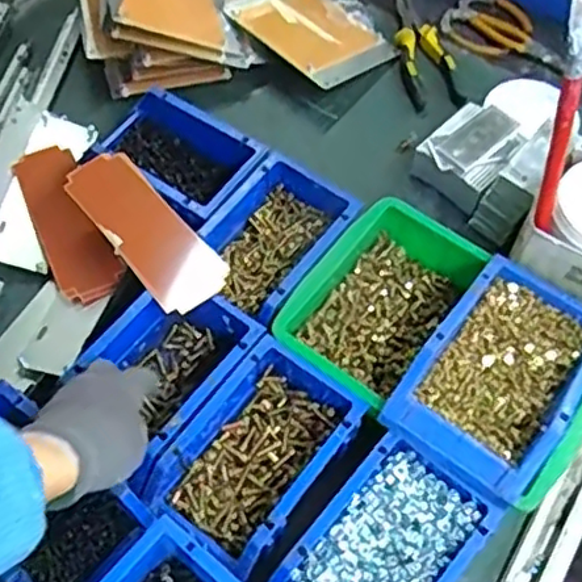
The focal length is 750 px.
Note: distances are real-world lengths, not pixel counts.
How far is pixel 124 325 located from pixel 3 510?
23.6 cm

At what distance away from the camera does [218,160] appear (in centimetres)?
70.8

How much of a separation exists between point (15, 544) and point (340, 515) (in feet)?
0.784

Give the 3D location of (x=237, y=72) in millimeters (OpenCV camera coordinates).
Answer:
(-59, -237, 813)

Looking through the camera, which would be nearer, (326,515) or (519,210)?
(326,515)

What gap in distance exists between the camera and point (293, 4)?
0.865m

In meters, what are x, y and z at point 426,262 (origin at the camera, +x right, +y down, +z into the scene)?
(0.124, -0.026, 0.685)

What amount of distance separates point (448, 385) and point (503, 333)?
7.1 cm

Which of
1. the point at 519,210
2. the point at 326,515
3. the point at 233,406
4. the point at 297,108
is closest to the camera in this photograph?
the point at 326,515

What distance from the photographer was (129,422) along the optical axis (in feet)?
1.638

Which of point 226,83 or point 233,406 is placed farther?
point 226,83

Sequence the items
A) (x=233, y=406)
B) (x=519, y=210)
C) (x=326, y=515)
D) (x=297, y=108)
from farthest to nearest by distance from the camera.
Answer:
1. (x=297, y=108)
2. (x=519, y=210)
3. (x=233, y=406)
4. (x=326, y=515)

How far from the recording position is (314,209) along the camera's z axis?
0.700 meters

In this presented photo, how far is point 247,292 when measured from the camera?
25.64 inches

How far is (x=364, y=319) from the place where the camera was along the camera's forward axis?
655 millimetres

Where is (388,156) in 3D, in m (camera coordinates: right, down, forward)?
(0.102, -0.140, 0.787)

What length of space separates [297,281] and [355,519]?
196 millimetres

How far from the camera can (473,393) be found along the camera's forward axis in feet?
1.898

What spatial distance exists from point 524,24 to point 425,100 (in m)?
0.202

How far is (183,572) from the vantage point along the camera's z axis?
21.71 inches

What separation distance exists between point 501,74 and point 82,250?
490mm

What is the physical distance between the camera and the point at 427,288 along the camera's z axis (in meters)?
0.677

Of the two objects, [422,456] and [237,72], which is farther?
[237,72]
